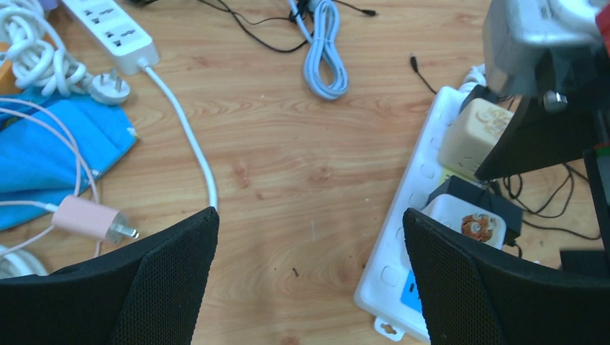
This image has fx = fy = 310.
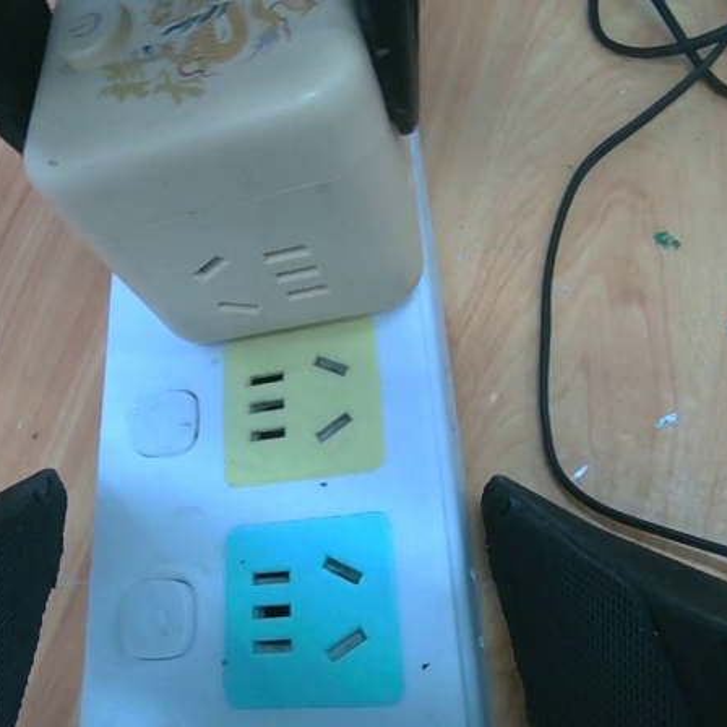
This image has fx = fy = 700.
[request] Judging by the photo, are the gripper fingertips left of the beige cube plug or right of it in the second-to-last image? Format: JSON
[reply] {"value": "left"}
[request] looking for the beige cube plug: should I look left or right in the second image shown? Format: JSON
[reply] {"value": "left"}
